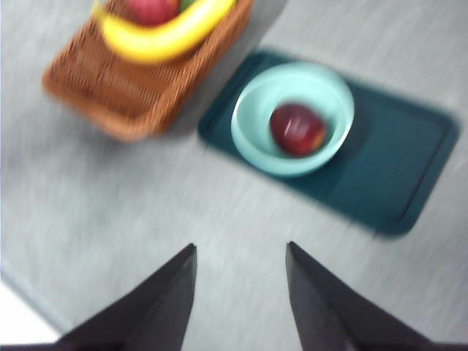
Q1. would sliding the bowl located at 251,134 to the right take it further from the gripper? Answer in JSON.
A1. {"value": true}

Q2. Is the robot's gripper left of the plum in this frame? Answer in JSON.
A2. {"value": true}

